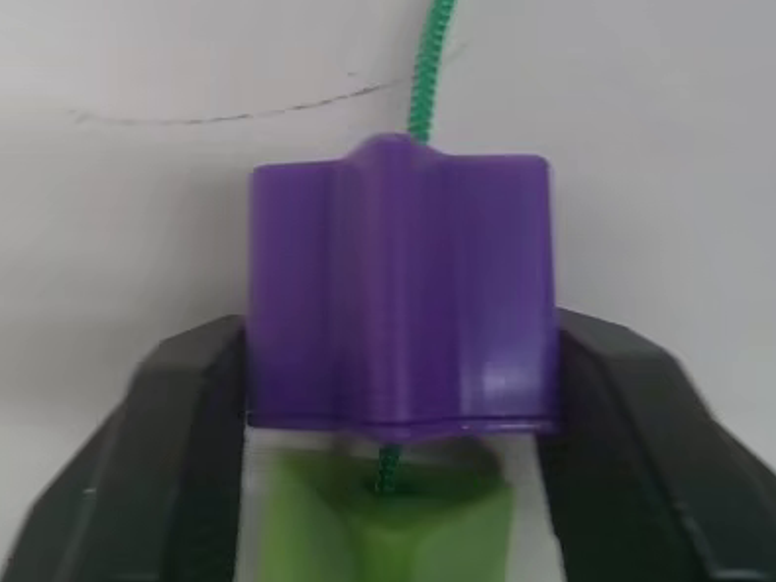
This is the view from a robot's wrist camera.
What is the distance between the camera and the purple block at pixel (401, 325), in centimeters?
7.8 centimeters
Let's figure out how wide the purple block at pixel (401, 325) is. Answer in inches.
1.3 inches
